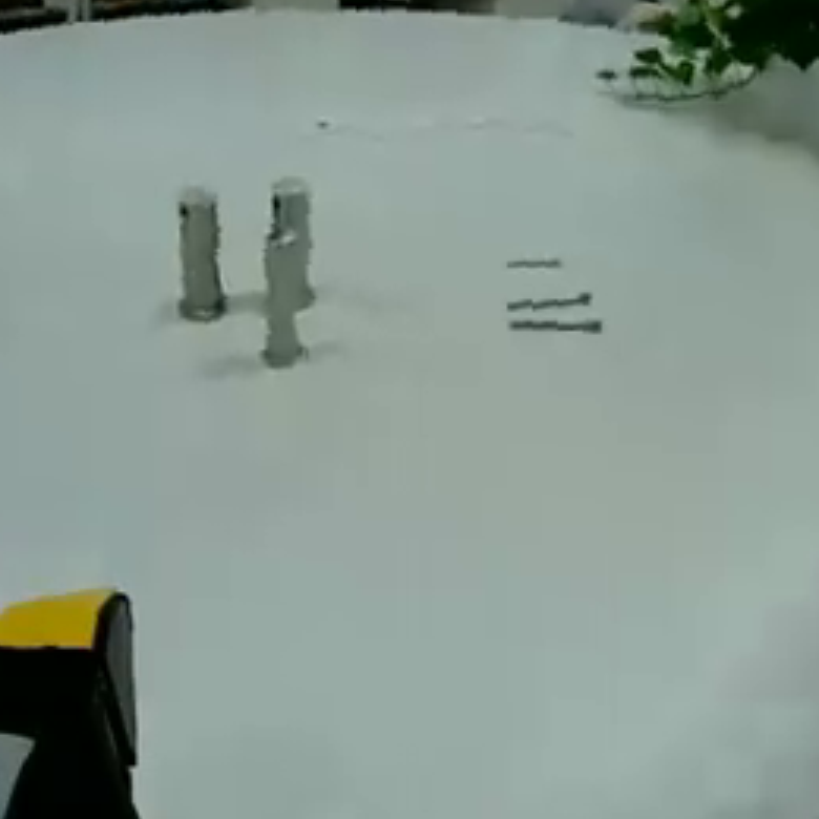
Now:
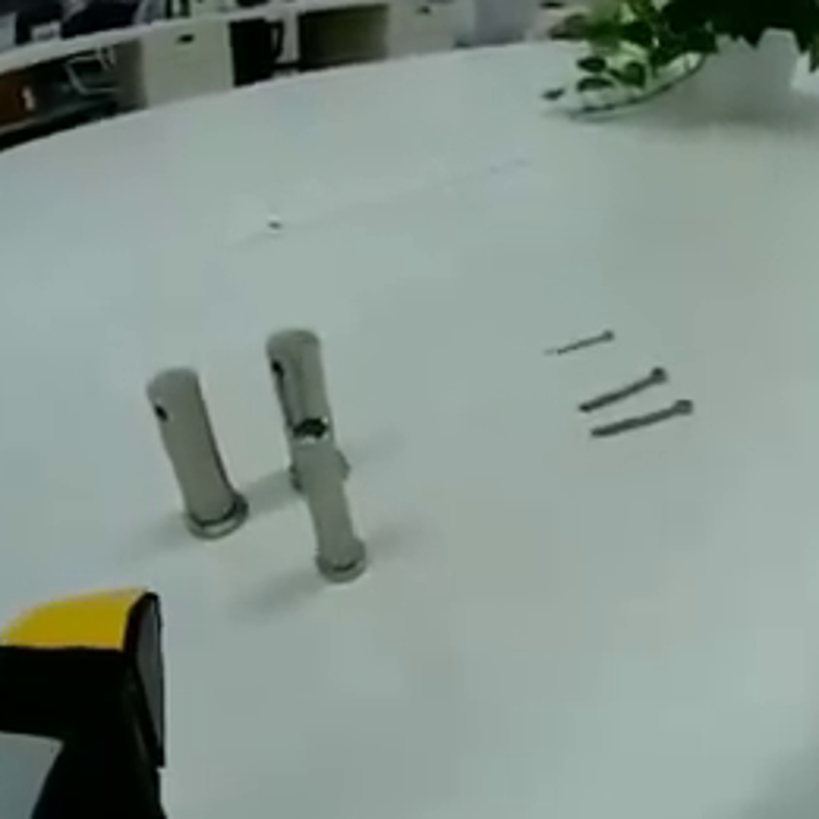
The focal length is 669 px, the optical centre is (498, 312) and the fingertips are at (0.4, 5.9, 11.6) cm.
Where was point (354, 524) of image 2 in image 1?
[298, 332]
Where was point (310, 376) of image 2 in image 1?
[297, 212]
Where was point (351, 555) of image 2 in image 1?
[290, 354]
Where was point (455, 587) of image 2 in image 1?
[361, 393]
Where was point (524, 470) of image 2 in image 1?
[448, 335]
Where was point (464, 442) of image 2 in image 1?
[411, 306]
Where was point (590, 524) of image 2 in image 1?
[483, 383]
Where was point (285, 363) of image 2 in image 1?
[282, 199]
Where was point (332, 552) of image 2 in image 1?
[276, 349]
